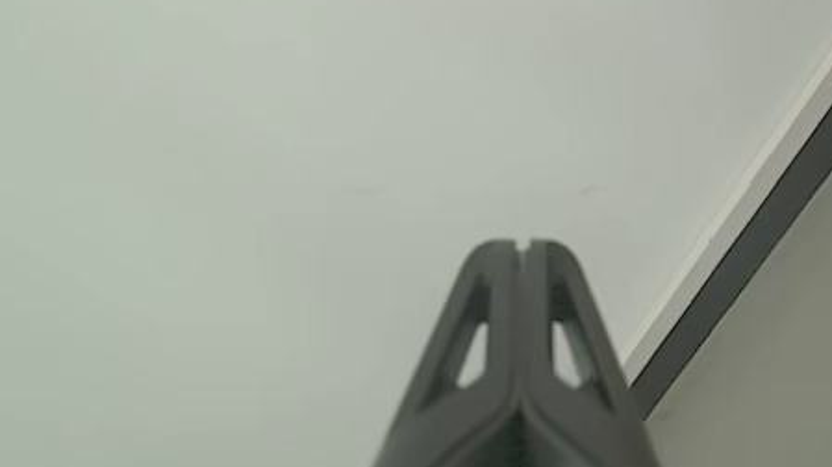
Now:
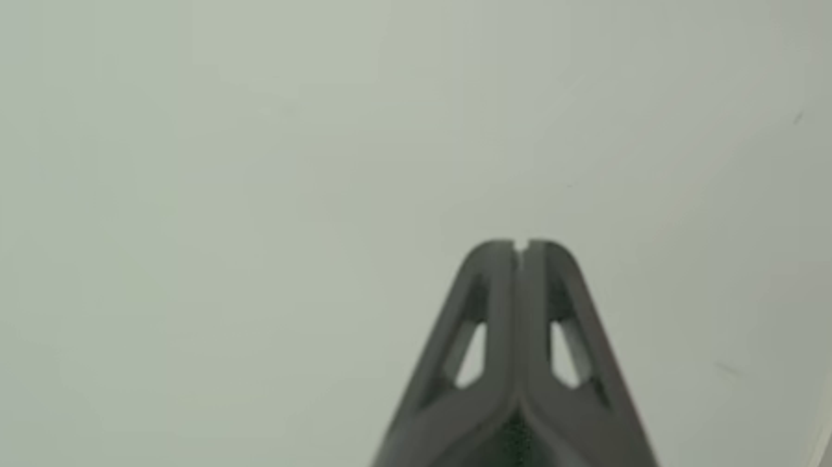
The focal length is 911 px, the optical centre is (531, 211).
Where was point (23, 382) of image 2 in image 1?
out of view
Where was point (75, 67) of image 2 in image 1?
out of view
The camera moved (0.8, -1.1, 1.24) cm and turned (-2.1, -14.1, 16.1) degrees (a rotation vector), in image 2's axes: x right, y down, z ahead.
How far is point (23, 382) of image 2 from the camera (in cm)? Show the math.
Same point in image 1: out of view, so can't triangulate
Depth by eye ≈ 84.9 cm
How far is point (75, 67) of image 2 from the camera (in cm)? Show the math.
Same point in image 1: out of view, so can't triangulate
Depth by eye ≈ 68.7 cm
